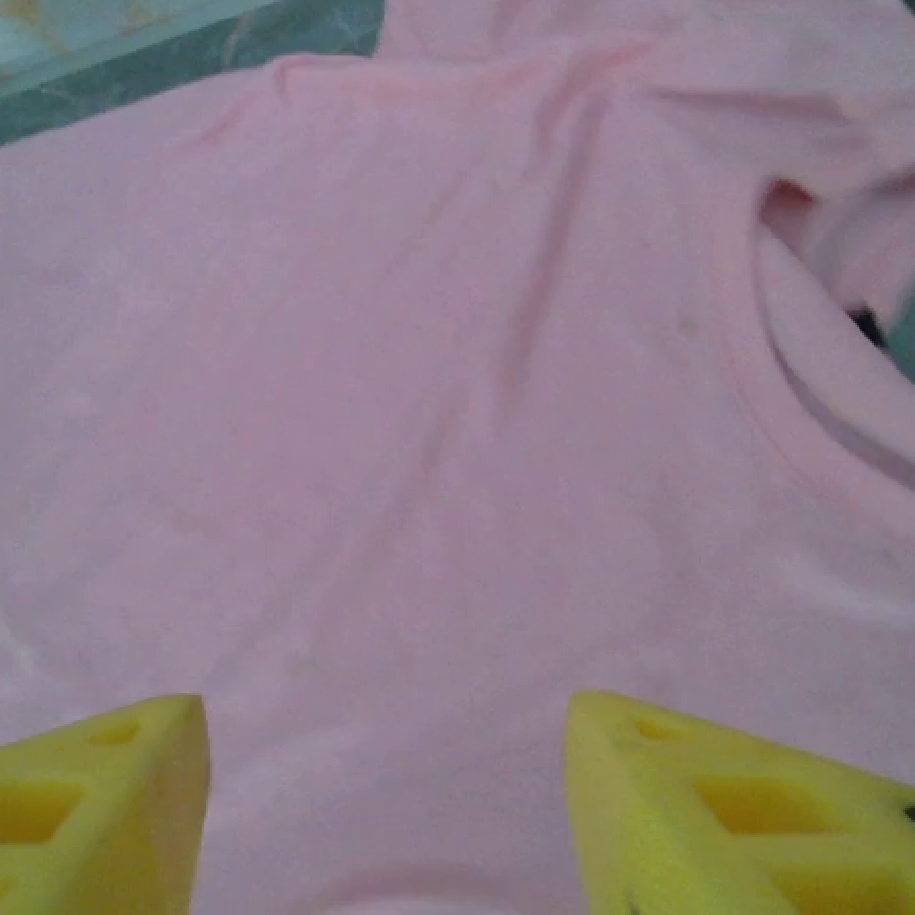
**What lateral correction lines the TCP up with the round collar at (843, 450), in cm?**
right 14.7 centimetres

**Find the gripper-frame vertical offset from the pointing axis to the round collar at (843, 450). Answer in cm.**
down 3.6 centimetres

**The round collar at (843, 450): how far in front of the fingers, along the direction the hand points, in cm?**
~14.8 centimetres

